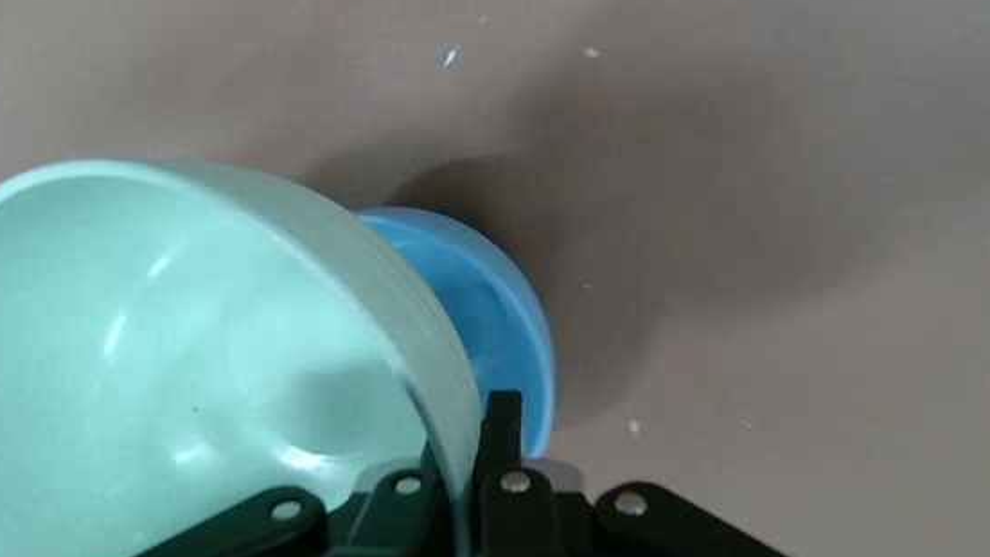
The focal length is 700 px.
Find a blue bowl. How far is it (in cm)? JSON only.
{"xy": [495, 309], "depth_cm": 25.7}
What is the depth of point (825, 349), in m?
0.277
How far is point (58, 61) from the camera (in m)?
0.335
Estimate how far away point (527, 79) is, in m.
0.281
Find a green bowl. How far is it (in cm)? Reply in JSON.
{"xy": [162, 353], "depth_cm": 18.1}
